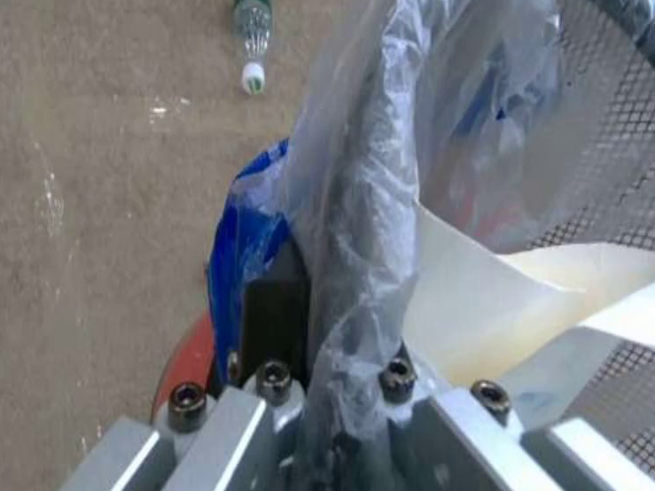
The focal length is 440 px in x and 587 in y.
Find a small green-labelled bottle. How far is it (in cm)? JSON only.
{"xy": [253, 23], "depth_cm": 63.8}
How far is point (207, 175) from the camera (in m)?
0.571
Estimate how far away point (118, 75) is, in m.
0.566
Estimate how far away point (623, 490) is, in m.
0.064
